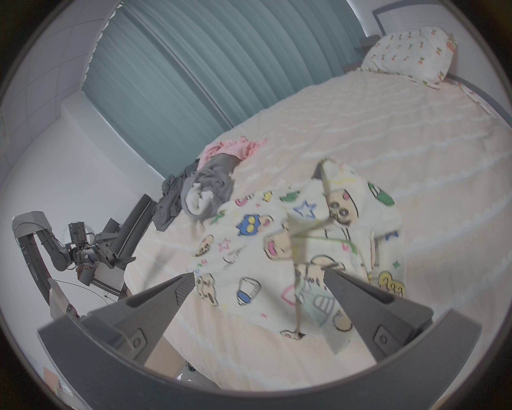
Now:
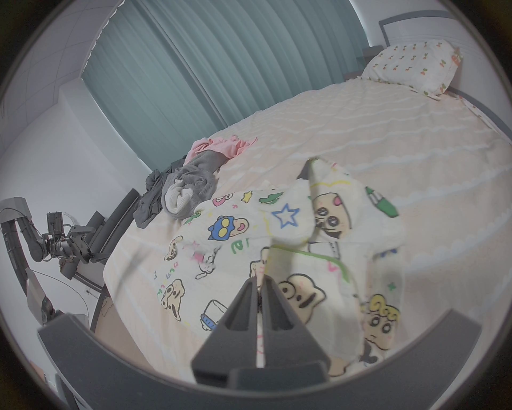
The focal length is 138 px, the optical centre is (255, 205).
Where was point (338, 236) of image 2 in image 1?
[348, 224]
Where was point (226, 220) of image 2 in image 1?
[251, 218]
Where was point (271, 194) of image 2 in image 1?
[289, 192]
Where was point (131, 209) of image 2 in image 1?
[145, 214]
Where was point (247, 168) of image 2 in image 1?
[261, 168]
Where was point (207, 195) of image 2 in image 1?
[226, 196]
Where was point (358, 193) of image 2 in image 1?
[363, 188]
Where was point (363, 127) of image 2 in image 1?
[366, 124]
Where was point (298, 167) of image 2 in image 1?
[310, 166]
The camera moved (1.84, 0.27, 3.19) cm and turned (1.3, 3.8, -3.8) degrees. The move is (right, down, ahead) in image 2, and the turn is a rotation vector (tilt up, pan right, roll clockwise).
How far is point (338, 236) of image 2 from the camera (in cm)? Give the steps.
Match in image 1: (348, 224)
Lens distortion: too large to triangulate
Depth by eye ≈ 10.6 cm
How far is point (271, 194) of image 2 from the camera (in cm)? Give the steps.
Match in image 1: (289, 192)
Lens distortion: small
Corrected for the turn = (289, 192) rotated by (-1.3, -3.8, 3.8) degrees = (280, 197)
Parallax in x = 280 - 271 = 9 px, too small to triangulate
Depth by eye ≈ 16.9 cm
